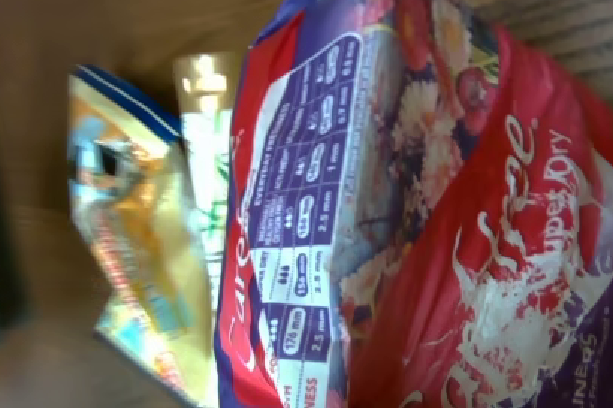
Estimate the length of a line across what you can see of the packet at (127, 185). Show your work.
Real size ~ 19.8 cm
Edge pixels: (108, 73), (163, 382)
Apparent size = sqrt((163 - 108)**2 + (382 - 73)**2) = 314 px
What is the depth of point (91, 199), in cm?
26.6
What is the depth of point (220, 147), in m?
0.226
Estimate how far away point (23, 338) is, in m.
0.608
